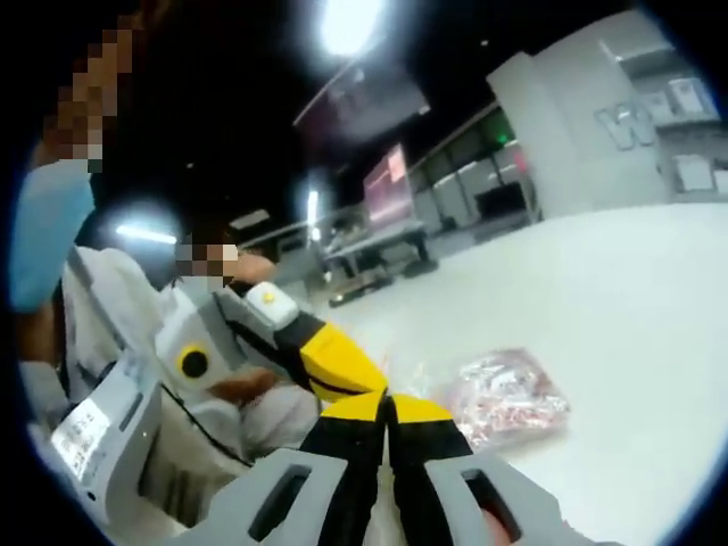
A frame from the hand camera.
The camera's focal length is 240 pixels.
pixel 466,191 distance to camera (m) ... 3.763
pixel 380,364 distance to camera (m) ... 0.228
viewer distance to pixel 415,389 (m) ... 0.169
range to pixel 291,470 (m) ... 0.047
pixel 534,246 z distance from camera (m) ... 0.511
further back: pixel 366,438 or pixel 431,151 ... pixel 431,151
